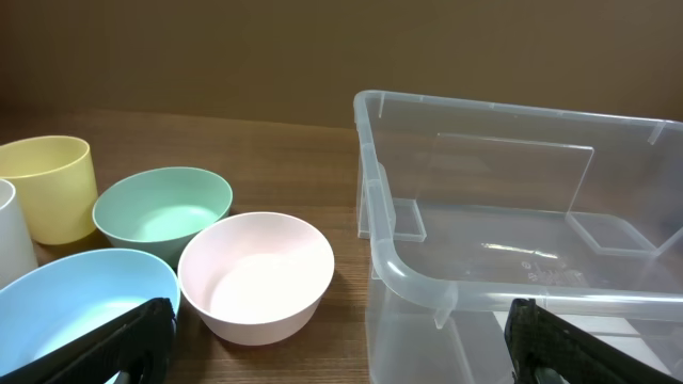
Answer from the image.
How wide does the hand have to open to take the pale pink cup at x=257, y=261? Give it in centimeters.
11.4 cm
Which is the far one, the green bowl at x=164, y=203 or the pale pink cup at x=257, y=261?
The green bowl
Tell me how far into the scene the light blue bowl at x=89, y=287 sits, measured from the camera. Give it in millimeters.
263 mm
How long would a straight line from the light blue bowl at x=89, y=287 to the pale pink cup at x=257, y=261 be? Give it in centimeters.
13.0 cm
